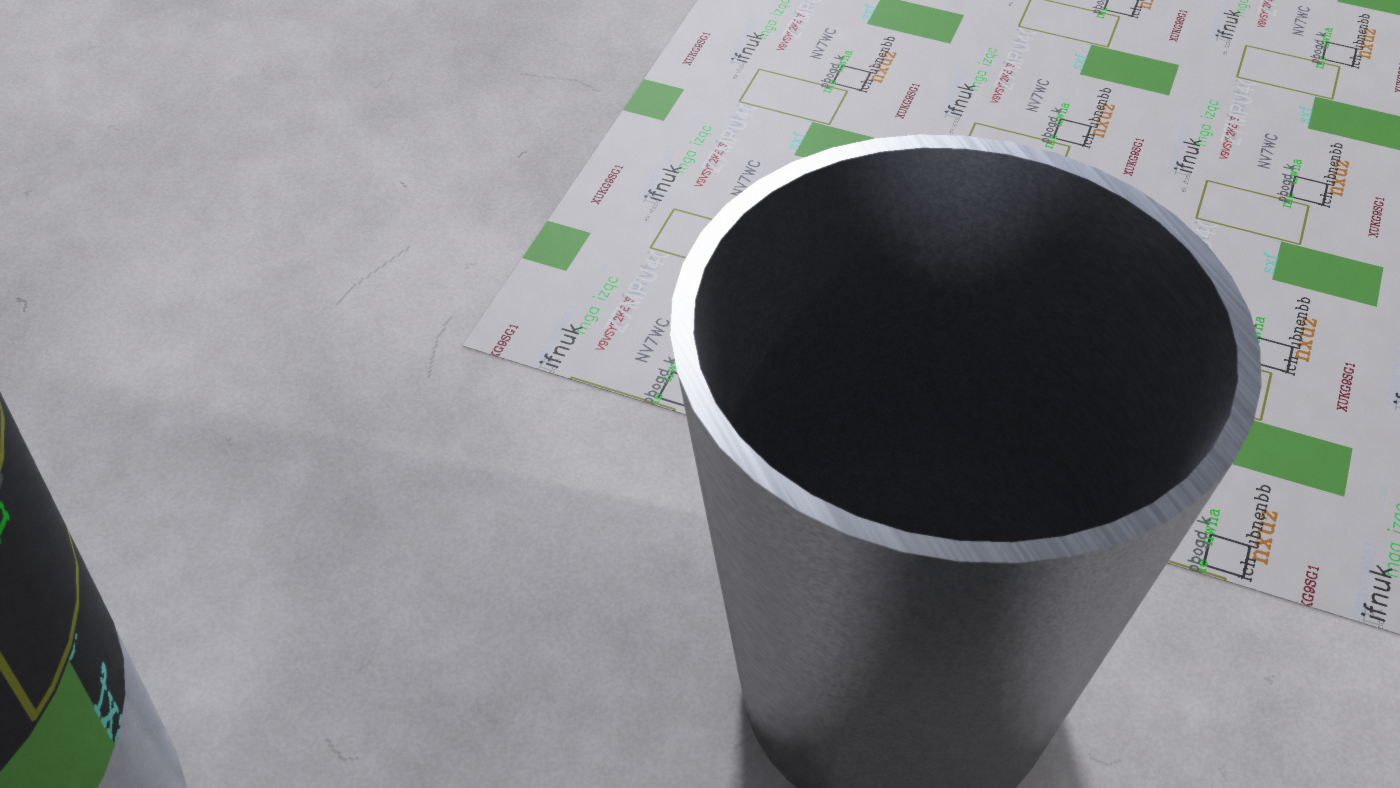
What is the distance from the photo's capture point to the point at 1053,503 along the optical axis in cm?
26.9

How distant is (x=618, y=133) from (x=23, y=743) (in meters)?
0.218

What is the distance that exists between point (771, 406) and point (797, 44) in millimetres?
175

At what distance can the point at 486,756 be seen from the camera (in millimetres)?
275

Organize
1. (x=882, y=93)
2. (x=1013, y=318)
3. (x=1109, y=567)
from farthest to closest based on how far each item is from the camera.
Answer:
(x=882, y=93), (x=1013, y=318), (x=1109, y=567)

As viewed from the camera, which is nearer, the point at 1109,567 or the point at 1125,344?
the point at 1109,567

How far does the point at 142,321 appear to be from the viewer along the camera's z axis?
342 millimetres

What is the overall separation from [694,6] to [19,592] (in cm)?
26.5

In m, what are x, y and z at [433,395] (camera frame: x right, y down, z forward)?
(-0.055, 0.000, 0.329)

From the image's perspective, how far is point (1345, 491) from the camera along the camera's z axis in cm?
31.3

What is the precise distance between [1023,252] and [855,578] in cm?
7.2

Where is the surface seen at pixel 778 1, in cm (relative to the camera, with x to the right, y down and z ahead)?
(2.1, -10.3, 41.9)

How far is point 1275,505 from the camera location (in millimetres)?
311

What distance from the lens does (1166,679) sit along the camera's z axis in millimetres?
285

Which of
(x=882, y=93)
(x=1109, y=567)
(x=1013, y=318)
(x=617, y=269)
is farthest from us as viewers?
(x=882, y=93)

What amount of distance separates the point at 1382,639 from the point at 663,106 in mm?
201

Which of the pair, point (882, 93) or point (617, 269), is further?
point (882, 93)

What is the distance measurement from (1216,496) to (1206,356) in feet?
0.323

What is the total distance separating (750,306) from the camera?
24.0cm

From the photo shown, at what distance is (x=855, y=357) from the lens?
263mm

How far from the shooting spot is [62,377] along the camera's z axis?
1.088ft

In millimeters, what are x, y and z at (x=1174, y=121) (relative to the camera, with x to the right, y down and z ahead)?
(115, -66, 387)
